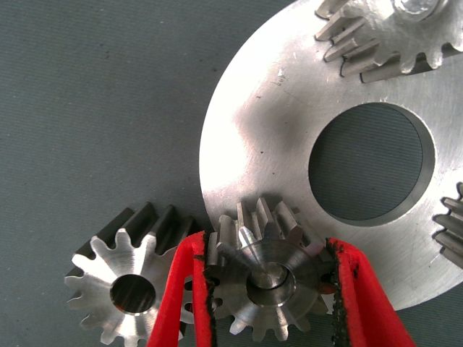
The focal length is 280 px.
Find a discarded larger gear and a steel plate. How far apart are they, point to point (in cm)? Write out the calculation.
Discarded larger gear: at (124, 285), depth: about 10.3 cm
Steel plate: at (268, 138), depth: about 10.7 cm
Difference across the image: about 7.6 cm
Depth difference = 10.7 - 10.3 = 0.4 cm
Straight-line distance = sqrt(difference across the image^2 + depth difference^2) = sqrt(7.6^2 + 0.4^2) = 7.6 cm
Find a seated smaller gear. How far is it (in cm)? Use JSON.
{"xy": [264, 277], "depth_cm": 9.2}
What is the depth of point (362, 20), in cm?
8.4
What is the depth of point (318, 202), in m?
0.124
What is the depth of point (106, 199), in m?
0.124
